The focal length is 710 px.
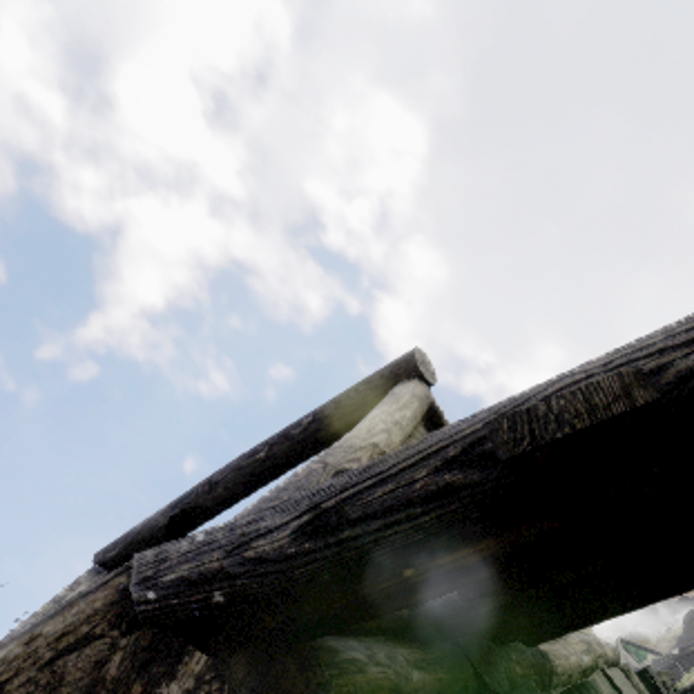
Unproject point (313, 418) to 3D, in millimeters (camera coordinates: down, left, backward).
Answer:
(829, 359, -7936)

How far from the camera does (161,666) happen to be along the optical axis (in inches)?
86.6

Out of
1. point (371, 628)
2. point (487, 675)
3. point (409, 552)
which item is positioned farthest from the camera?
point (487, 675)

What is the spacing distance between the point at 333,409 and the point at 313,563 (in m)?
5.71

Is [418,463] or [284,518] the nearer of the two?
[418,463]

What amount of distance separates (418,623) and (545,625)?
168 cm

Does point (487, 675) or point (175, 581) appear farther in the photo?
point (487, 675)

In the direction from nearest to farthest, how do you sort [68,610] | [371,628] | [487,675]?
[68,610], [371,628], [487,675]

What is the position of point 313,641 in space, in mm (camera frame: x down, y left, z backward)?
(1224, 142, -2808)

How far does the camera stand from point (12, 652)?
275 centimetres

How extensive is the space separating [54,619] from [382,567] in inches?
56.7

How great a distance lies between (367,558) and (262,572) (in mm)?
355

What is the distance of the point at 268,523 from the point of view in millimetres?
2282

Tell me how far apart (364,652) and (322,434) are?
16.1 ft

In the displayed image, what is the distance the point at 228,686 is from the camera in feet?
6.73

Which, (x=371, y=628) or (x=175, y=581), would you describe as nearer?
(x=175, y=581)

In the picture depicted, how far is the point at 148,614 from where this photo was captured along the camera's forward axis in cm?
234

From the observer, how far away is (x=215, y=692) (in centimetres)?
205

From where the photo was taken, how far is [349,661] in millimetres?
2770

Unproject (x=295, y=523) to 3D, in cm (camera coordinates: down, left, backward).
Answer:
(56, 16, -221)

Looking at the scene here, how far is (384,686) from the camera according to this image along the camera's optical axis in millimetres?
2892

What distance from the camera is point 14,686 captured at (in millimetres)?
2668

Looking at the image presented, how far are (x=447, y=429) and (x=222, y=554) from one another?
2.77ft
